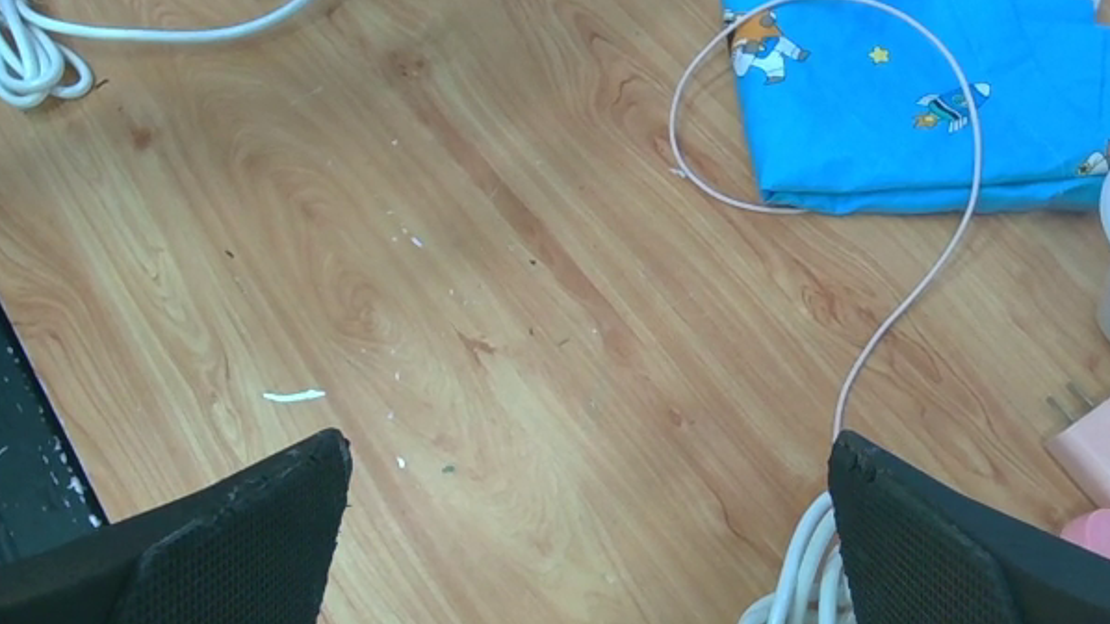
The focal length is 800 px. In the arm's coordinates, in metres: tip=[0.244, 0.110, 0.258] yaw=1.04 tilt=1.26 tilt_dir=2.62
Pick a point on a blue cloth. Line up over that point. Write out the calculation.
Blue cloth: pixel (847, 84)
Spot straight below the gripper: (623, 584)
Gap right in the image ≈ 0.123 m
Gap up in the image ≈ 0.260 m
Image right, in the arm's axes = (cos(yaw), sin(yaw)) = (cos(1.04), sin(1.04)) = (0.506, 0.862)
Image up, in the arm's axes = (-sin(yaw), cos(yaw)) = (-0.862, 0.506)
Move = gap right × image right + gap up × image up = 0.123 × (0.506, 0.862) + 0.260 × (-0.862, 0.506) = (-0.162, 0.238) m
Goal = tip + move = (0.244, 0.110) + (-0.162, 0.238) = (0.082, 0.348) m
Distance to move = √((-0.162)² + 0.238²) = 0.288 m
Lined up to begin with (within 0.02 m)? 0.288 ≥ 0.02, so no
